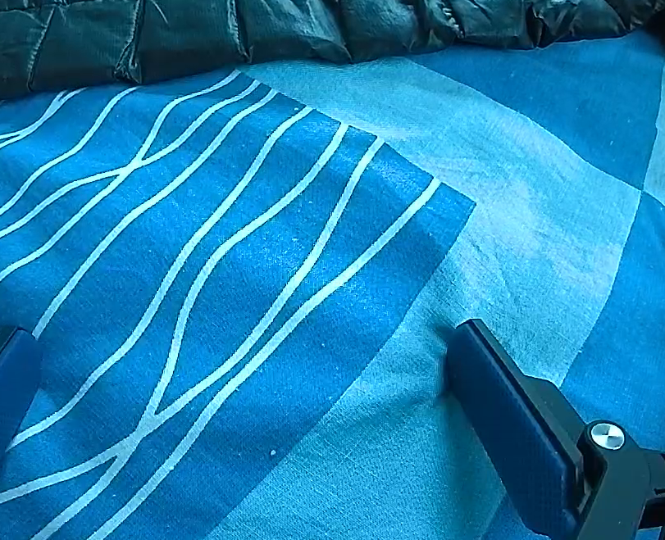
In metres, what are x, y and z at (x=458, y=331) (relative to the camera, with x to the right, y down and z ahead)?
(0.027, 0.013, 0.104)

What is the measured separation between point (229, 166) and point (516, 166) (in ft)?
0.268

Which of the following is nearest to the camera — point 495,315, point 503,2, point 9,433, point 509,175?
point 9,433

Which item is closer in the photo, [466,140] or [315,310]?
[315,310]

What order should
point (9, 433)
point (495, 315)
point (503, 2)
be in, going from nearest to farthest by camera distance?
point (9, 433) < point (495, 315) < point (503, 2)

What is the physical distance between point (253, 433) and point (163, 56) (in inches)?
4.68

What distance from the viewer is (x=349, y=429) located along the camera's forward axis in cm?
9.9

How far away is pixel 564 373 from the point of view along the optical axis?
10.8 centimetres

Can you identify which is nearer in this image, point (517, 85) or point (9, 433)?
point (9, 433)

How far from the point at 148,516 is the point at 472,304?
0.083m

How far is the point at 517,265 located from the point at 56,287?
0.365 ft

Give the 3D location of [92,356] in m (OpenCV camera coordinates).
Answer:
(-0.050, 0.020, 0.098)

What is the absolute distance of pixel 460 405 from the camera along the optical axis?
4.09 inches

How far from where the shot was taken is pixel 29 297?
0.332 feet

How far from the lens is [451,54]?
160 mm

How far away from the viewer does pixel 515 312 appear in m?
0.114

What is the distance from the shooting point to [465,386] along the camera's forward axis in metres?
0.102

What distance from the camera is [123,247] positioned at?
0.111 meters

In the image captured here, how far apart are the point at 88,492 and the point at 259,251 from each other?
0.214 feet

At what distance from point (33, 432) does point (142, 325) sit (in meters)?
0.035

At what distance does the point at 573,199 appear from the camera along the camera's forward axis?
133mm

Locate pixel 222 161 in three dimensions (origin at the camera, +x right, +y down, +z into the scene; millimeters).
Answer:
(-29, -29, 128)
